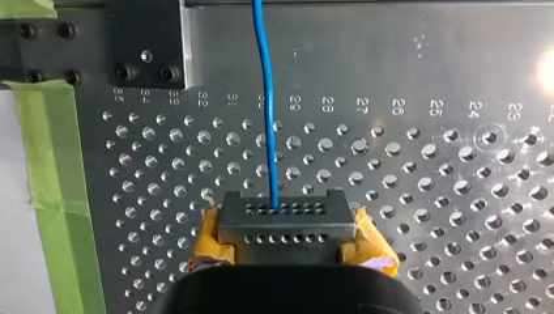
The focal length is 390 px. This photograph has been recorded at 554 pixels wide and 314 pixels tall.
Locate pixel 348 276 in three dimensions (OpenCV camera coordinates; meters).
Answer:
(0.014, 0.022, 0.081)

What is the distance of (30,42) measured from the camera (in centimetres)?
26.6

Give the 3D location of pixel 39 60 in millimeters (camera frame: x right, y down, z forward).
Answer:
(-162, -73, 268)

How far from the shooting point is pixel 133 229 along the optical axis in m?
0.293

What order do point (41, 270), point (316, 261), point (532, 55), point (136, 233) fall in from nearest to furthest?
1. point (316, 261)
2. point (532, 55)
3. point (136, 233)
4. point (41, 270)

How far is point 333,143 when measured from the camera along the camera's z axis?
0.785 feet

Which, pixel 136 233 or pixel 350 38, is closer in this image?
pixel 350 38

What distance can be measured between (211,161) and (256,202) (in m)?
0.136

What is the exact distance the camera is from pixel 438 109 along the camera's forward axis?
8.66 inches

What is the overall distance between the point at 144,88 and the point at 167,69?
2.2 cm

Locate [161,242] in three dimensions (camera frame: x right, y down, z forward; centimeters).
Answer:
(-8.7, 5.5, 29.2)

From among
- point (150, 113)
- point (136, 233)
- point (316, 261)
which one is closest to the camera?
point (316, 261)

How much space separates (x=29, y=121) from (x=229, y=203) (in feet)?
0.747

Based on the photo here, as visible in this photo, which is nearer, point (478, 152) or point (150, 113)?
point (478, 152)

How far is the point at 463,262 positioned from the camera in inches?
9.55

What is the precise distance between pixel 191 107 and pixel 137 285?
152mm

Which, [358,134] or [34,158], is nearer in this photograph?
[358,134]

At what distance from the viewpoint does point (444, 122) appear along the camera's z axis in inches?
8.72

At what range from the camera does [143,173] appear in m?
0.278

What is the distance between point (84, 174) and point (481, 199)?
266 mm

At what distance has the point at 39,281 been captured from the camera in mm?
331

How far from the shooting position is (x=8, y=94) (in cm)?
28.4

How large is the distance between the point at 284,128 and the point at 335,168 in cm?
4.0
